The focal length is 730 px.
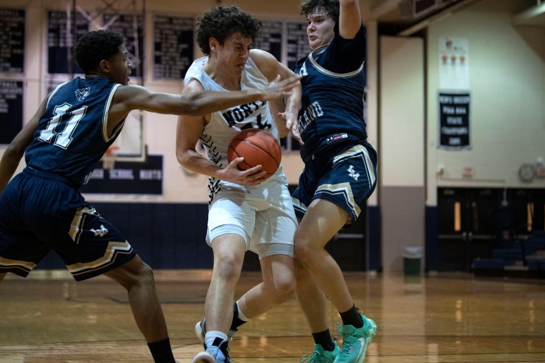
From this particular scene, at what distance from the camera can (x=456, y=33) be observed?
17.2 m

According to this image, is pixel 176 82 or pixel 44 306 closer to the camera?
pixel 44 306

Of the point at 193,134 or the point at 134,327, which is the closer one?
the point at 193,134

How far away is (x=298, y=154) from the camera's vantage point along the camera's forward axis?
52.8 ft

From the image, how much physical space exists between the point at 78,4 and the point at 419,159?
8.31m

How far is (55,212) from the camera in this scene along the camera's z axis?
3.43 meters

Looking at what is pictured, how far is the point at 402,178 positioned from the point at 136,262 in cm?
1379

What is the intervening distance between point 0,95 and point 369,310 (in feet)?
32.9

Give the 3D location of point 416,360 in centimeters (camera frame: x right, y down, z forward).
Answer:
(92, 114, 464)

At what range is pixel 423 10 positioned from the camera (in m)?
14.1

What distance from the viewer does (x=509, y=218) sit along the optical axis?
17.2 metres

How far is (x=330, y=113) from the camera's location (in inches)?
164

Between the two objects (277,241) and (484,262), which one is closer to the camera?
(277,241)

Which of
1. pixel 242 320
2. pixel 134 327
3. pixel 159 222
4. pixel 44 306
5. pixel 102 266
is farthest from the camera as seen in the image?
pixel 159 222

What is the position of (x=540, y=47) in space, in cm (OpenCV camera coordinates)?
(653, -326, 1779)

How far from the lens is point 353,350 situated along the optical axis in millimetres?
3920

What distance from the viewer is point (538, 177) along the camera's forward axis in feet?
57.0

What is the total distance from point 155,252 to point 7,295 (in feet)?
19.2

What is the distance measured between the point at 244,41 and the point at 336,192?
935 mm

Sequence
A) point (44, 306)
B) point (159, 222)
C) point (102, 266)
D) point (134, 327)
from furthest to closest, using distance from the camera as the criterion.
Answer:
point (159, 222) → point (44, 306) → point (134, 327) → point (102, 266)

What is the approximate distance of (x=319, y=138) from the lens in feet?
13.6

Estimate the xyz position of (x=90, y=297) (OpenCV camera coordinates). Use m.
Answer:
(-2.38, 1.53, 9.55)

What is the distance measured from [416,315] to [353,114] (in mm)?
3950
